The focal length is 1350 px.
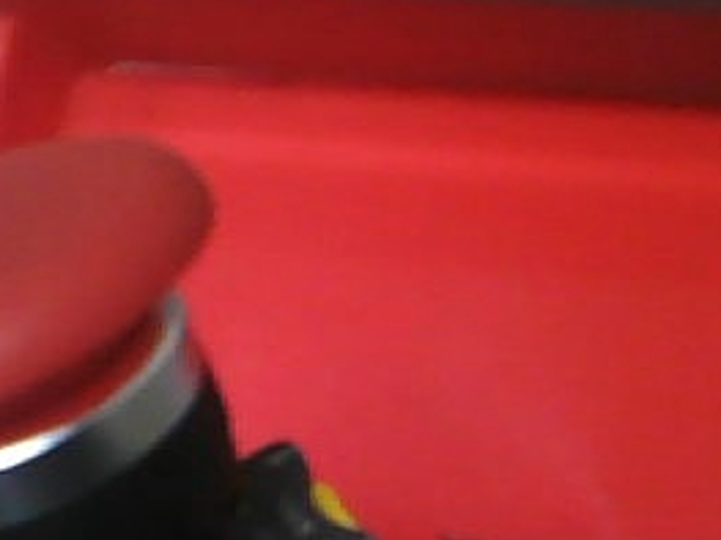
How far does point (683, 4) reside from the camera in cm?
30.4

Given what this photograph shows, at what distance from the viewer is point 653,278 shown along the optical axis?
1.122 feet

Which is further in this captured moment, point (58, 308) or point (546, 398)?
point (546, 398)

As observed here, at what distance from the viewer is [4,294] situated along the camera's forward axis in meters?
0.09

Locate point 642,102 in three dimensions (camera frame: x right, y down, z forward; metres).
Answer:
(0.071, -0.042, 0.357)

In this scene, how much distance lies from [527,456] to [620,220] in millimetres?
65

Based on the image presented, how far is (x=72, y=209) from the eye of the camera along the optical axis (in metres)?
0.10

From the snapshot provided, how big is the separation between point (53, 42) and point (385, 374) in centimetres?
11.8

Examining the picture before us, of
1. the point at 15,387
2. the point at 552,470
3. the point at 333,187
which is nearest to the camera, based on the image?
the point at 15,387

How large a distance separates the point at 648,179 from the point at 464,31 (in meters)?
0.06

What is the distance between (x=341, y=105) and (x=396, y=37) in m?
0.03

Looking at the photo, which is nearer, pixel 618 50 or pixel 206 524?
pixel 206 524

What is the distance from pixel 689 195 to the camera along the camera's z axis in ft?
1.15

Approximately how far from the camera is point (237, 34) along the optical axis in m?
0.34

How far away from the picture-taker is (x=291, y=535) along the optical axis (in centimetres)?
10.4

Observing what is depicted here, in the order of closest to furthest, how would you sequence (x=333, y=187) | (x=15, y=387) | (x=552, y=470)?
(x=15, y=387)
(x=552, y=470)
(x=333, y=187)

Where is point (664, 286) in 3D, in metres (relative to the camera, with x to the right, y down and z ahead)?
(0.073, 0.004, 0.341)

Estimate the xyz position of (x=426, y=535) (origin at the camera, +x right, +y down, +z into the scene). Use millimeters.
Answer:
(15, 61, 315)

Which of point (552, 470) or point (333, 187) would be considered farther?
point (333, 187)

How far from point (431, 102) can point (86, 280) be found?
0.27 metres

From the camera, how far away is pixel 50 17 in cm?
33.2

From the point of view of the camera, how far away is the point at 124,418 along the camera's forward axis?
87mm

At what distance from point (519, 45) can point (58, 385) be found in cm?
26.5
